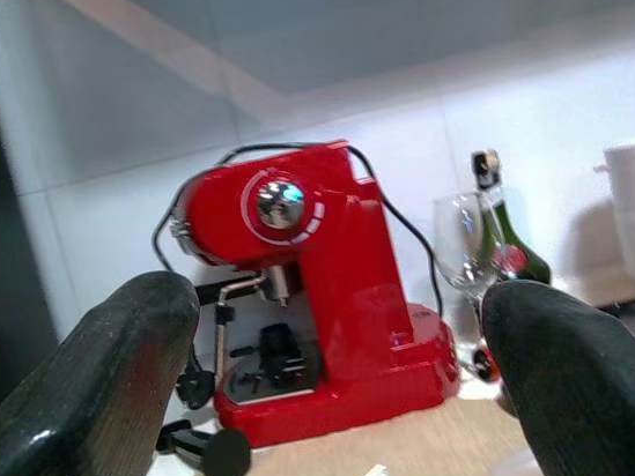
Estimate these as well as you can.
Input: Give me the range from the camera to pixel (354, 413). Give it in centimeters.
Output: 46
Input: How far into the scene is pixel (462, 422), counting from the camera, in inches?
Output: 17
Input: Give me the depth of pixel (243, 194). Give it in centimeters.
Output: 46
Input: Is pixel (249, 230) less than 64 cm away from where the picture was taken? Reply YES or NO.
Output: YES
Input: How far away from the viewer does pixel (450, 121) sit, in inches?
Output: 26
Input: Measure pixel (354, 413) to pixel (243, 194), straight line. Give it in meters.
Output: 0.24
